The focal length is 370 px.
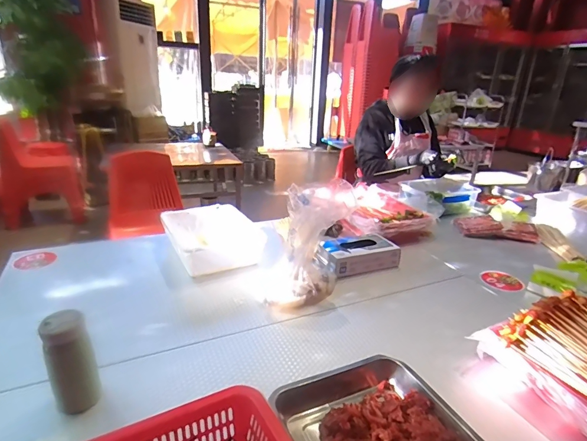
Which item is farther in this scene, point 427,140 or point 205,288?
point 427,140

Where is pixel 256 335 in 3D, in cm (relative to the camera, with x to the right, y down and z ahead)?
(-7.9, 24.5, 78.6)

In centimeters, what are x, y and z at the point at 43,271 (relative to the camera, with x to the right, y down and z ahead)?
(-66.9, 13.7, 98.4)

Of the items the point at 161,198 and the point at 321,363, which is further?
the point at 161,198

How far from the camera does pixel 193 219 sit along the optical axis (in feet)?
3.918

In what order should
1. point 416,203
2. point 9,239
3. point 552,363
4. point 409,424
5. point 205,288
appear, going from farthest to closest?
point 9,239 → point 416,203 → point 205,288 → point 552,363 → point 409,424

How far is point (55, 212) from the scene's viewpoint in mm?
2329

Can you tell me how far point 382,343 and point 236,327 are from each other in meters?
0.312

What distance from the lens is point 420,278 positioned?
107.9 centimetres

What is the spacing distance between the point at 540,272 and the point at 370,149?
95.4 cm

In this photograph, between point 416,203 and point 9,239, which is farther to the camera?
point 9,239

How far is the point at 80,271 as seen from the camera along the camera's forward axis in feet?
3.269

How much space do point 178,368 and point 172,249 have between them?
0.485 meters

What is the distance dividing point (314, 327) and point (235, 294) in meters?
0.226

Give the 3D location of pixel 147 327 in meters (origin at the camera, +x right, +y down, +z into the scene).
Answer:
(-0.307, 0.224, 0.773)

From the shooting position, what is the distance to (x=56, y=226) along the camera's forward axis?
2332mm

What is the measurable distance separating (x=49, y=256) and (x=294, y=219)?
0.719 metres

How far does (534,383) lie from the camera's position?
63.0 centimetres

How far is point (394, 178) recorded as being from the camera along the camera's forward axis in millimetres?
1755

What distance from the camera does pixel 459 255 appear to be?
124.4cm

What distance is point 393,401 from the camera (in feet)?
1.995

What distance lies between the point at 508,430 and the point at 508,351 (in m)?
0.142

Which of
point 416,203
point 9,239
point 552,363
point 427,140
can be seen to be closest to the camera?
point 552,363
